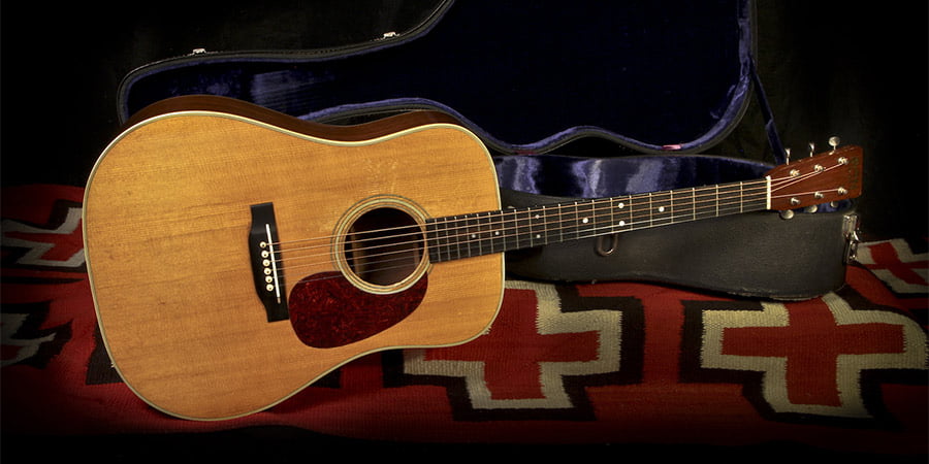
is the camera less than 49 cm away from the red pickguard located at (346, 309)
no

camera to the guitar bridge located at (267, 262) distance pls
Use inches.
37.7 in

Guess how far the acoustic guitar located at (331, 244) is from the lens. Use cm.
98.7 cm

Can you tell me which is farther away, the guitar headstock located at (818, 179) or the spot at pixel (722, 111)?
the spot at pixel (722, 111)

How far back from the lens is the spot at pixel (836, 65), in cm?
154.3 cm

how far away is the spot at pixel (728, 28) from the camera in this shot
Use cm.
130.4 cm

